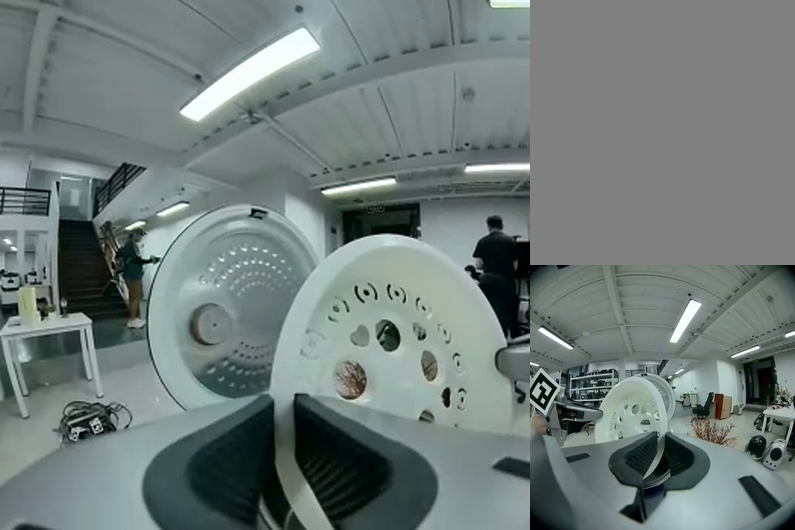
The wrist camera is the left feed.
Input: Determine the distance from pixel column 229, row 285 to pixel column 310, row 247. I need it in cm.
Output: approximately 14.4 cm
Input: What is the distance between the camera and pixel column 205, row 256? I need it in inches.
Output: approximately 9.2 in
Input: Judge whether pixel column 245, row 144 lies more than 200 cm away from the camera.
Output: yes
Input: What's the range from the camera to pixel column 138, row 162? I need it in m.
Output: approximately 2.697 m
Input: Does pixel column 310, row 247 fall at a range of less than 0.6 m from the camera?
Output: yes
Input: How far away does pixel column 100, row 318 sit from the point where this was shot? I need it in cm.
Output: approximately 382.9 cm
